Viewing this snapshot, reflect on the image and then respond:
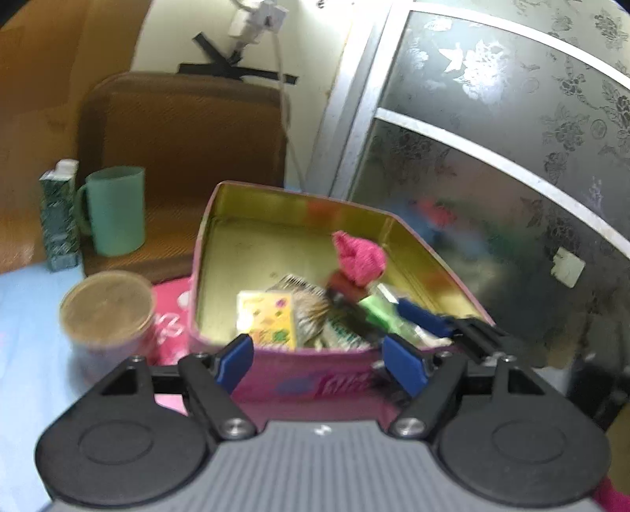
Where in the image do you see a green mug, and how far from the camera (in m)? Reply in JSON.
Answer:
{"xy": [114, 211], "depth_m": 0.282}

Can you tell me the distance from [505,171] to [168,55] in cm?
54.9

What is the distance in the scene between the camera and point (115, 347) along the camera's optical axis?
6.13 inches

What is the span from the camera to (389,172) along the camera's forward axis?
0.56 meters

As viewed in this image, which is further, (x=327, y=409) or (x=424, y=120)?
(x=424, y=120)

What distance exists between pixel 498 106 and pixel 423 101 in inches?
5.77

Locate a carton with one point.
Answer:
[59,221]

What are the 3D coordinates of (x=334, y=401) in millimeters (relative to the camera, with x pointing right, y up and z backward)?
(9, -110, -226)

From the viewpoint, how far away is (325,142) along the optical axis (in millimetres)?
580

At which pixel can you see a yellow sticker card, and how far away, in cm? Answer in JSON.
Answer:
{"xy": [272, 323], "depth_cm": 24.0}

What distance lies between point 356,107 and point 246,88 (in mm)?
253

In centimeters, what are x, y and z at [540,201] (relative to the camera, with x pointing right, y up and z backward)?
(35.8, 11.2, -37.6)

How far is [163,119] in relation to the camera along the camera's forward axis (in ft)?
1.03

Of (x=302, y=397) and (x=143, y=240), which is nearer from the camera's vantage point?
(x=302, y=397)

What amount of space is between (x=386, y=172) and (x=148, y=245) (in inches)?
17.81

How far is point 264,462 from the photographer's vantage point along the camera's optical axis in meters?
0.05

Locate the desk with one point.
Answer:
(32,355)

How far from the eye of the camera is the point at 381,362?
0.21 m

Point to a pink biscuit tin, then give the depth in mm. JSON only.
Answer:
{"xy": [315, 388], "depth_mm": 208}

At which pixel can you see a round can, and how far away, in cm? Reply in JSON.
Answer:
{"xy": [106, 311], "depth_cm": 17.0}

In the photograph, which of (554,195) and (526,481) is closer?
(526,481)

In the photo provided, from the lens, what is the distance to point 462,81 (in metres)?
0.40

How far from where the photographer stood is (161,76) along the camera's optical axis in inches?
11.20
